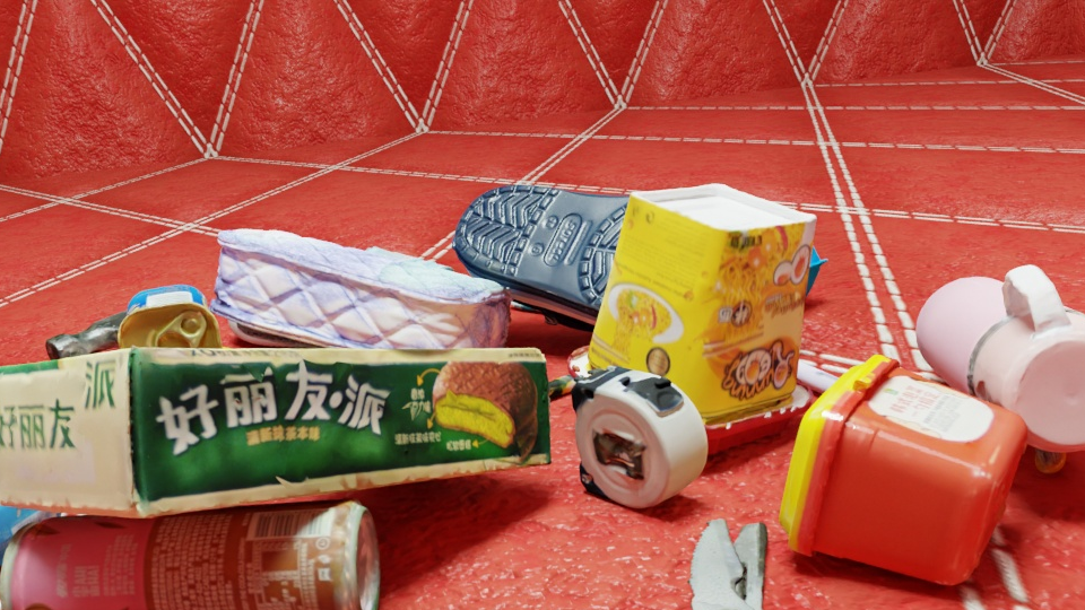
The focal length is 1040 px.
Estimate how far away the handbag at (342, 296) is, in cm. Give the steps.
Opposite edges: (215, 285), (508, 296)
Real span across the view ≈ 20.5 cm
Apparent span = √((508 - 215)² + (296 - 285)²) = 293 px
Depth = focal length × real span / apparent span = 1040 × 20.5 / 293 = 72.8 cm
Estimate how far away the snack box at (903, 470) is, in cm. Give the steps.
Opposite edges: (793, 445), (1005, 511)
Real span across the view ≈ 9.5 cm
Apparent span = √((1005 - 793)² + (511 - 445)²) = 222 px
Depth = focal length × real span / apparent span = 1040 × 9.5 / 222 = 44.5 cm
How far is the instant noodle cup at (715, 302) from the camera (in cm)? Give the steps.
Opposite edges: (712, 184), (712, 452)
Real span across the view ≈ 15.0 cm
Apparent span = 452 - 184 = 268 px
Depth = focal length × real span / apparent span = 1040 × 15.0 / 268 = 58.2 cm
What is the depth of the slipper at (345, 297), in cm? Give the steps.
Opposite edges: (215, 283), (478, 309)
Real span across the view ≈ 21.7 cm
Apparent span = √((478 - 215)² + (309 - 283)²) = 264 px
Depth = focal length × real span / apparent span = 1040 × 21.7 / 264 = 85.5 cm
